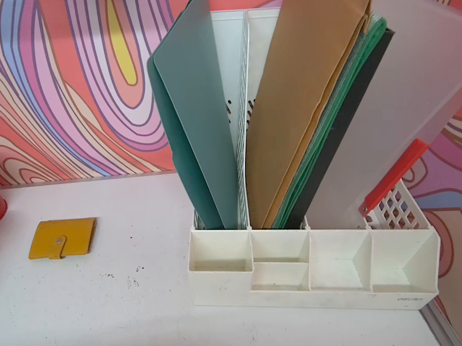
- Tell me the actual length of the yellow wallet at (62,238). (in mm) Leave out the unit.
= 108
